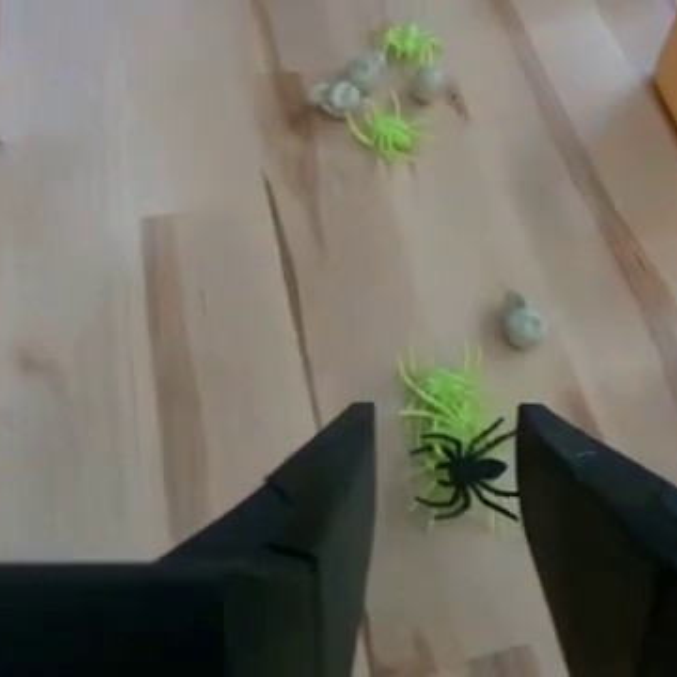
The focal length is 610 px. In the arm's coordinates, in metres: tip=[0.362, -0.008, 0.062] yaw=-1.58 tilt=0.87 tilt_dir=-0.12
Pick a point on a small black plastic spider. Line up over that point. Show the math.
Small black plastic spider: at (469, 469)
Going straight down, the gripper lands at: (405, 521)
Gap right in the picture ~ 0.018 m
Gap up in the picture ~ 0.015 m
Picture right, in the arm's axes = (cos(yaw), sin(yaw)) = (cos(-1.58), sin(-1.58)) = (-0.009, -1.000)
Picture up, in the arm's axes = (-sin(yaw), cos(yaw)) = (1.000, -0.009)
Move = gap right * picture right + gap up * picture up = 0.018 * (-0.009, -1.000) + 0.015 * (1.000, -0.009) = (0.015, -0.018) m
Goal = tip + move = (0.362, -0.008) + (0.015, -0.018) = (0.377, -0.026) m
Distance to move = sqrt(0.015**2 + (-0.018)**2) = 0.023 m
Lined up before moving (within 0.02 m)? 0.023 >= 0.02, so no
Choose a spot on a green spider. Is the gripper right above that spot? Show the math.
Green spider: at (393, 134)
Going straight down, the gripper lands at: (405, 521)
Gap right in the picture ~ -0.005 m
Gap up in the picture ~ 0.144 m
Picture right, in the arm's axes = (cos(yaw), sin(yaw)) = (cos(-1.58), sin(-1.58)) = (-0.009, -1.000)
Picture up, in the arm's axes = (-sin(yaw), cos(yaw)) = (1.000, -0.009)
Move = gap right * picture right + gap up * picture up = -0.005 * (-0.009, -1.000) + 0.144 * (1.000, -0.009) = (0.144, 0.004) m
Goal = tip + move = (0.362, -0.008) + (0.144, 0.004) = (0.506, -0.004) m
Distance to move = sqrt(0.144**2 + 0.004**2) = 0.144 m
Lined up (within 0.02 m)? 0.144 >= 0.02, so no
